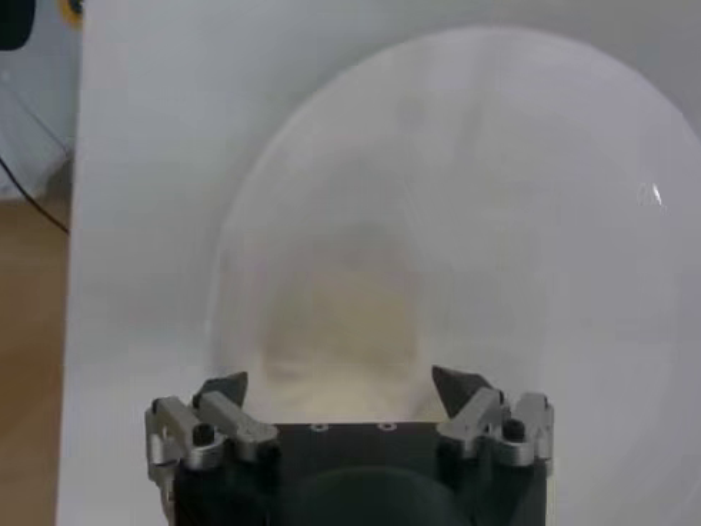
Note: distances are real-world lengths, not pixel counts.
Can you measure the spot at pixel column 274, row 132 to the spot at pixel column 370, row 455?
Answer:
6.9 inches
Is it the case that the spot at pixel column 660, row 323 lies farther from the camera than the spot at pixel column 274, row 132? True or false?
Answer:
true
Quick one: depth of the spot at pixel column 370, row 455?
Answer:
5.9 inches
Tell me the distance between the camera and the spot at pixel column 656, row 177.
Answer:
11.3 inches
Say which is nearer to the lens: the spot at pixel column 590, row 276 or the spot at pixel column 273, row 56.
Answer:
the spot at pixel column 273, row 56
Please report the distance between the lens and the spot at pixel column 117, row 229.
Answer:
9.5 inches
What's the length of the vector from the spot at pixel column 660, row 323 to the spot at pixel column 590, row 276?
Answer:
2.2 inches
